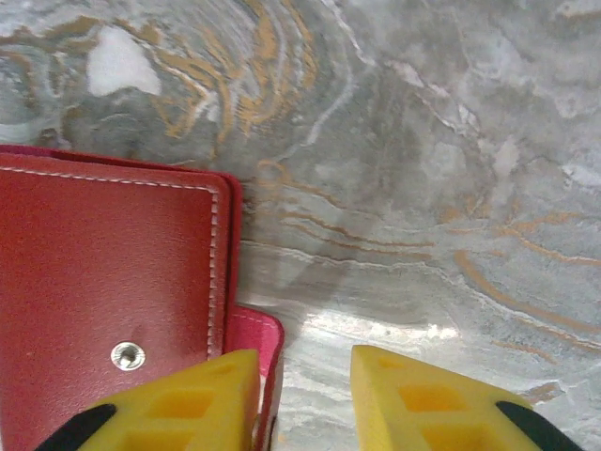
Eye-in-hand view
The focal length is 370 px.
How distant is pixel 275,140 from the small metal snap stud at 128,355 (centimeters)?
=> approx 7.4 cm
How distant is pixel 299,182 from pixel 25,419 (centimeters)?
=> approx 11.0 cm
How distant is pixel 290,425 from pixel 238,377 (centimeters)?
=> approx 6.2 cm
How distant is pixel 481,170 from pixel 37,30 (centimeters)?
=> approx 12.6 cm
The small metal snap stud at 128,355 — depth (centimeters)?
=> Around 10.4 cm.
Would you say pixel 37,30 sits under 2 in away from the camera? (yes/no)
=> No.
